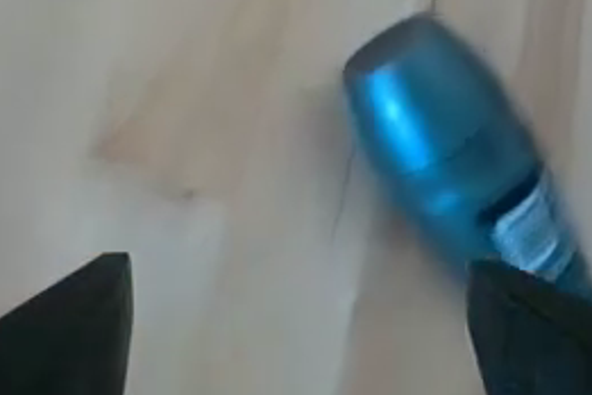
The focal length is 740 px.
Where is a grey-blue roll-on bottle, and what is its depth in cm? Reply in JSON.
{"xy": [447, 144], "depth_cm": 19.9}
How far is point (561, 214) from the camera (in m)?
0.218
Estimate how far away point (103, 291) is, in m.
0.091
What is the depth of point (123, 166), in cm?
20.8
